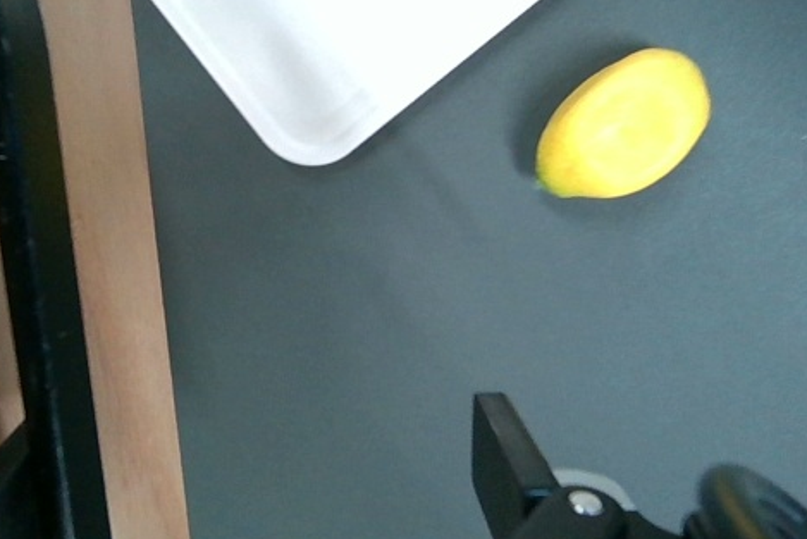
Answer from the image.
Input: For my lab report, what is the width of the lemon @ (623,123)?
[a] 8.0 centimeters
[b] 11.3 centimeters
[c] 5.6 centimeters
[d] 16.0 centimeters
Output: [c] 5.6 centimeters
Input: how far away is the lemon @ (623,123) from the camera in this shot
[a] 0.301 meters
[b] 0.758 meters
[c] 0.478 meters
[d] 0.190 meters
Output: [a] 0.301 meters
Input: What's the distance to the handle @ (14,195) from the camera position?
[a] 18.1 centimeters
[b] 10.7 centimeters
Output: [b] 10.7 centimeters
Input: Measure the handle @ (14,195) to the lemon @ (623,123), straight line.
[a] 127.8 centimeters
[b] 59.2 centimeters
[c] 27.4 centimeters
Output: [c] 27.4 centimeters
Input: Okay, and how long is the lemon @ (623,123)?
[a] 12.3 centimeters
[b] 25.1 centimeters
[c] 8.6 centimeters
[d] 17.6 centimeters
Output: [c] 8.6 centimeters
